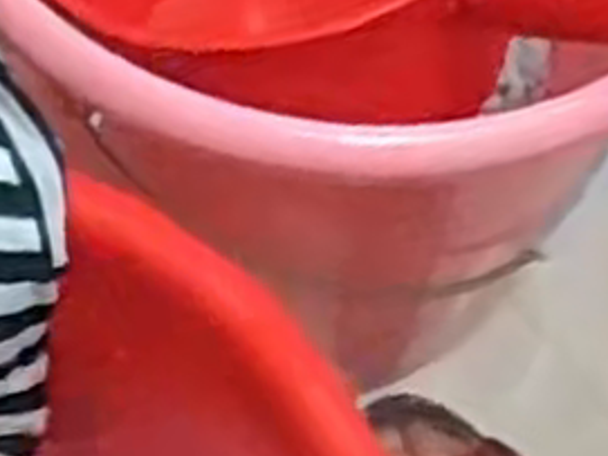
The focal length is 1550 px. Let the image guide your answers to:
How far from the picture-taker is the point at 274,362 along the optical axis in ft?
1.503

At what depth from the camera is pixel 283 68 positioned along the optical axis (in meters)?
0.642

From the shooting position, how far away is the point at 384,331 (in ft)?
2.497

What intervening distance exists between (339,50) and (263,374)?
0.212 meters

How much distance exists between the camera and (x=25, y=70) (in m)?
0.519

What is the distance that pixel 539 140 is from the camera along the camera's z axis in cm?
52.4

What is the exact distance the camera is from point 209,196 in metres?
0.701

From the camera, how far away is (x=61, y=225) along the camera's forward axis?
46.5 cm

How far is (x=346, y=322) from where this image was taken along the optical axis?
0.770 metres

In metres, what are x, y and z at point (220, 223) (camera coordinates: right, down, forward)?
(-0.038, -0.002, 0.709)

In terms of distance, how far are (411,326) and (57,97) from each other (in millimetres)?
282

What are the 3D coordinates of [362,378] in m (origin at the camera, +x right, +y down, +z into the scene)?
(0.028, 0.073, 0.774)

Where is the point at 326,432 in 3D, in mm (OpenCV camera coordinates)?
(6, 58, 453)

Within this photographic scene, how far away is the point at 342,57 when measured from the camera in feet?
2.089
